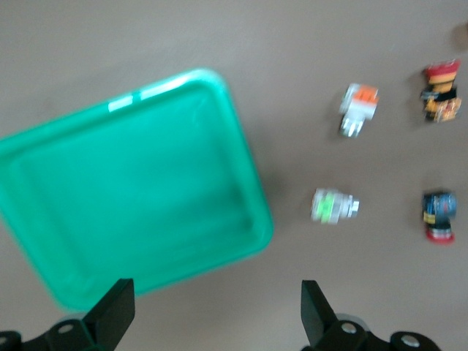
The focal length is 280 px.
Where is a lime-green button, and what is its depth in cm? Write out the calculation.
Pixel: (333, 207)
Endpoints: (312, 204), (358, 211)
Size in the image = √((358 − 312)² + (211 − 204)²) = 47 px
Real size ≈ 7.4 cm
Distance from the camera = focal length × real size / size in the image = 280 × 7.4 / 47 = 44.1 cm
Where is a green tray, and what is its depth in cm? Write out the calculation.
Pixel: (132, 198)
Endpoints: (14, 238), (249, 152)
Size in the image = √((249 − 14)² + (238 − 152)²) = 250 px
Real size ≈ 33.7 cm
Distance from the camera = focal length × real size / size in the image = 280 × 33.7 / 250 = 37.7 cm
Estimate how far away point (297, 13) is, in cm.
36.3
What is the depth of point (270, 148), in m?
0.406
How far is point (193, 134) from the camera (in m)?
0.392
